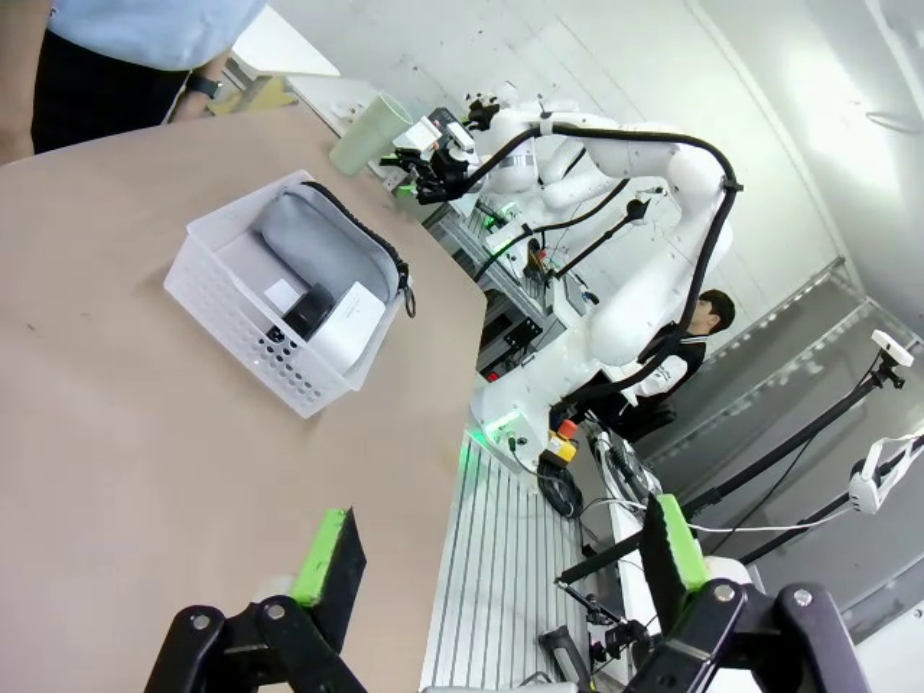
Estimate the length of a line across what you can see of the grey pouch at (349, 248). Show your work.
Actual span ≈ 9.0 cm
Opposite edges: (319, 284), (368, 228)
Span in pixels = √((368 − 319)² + (284 − 228)²) = 74 px
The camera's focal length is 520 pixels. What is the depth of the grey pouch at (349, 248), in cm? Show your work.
Distance = focal length × actual span / span in pixels = 520 × 9.0 / 74 = 63.2 cm
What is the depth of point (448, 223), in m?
1.948
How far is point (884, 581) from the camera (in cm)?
175.8
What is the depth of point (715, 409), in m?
3.408
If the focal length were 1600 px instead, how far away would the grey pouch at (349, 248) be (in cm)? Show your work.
Distance = focal length × actual span / span in pixels = 1600 × 9.0 / 74 = 194.6 cm
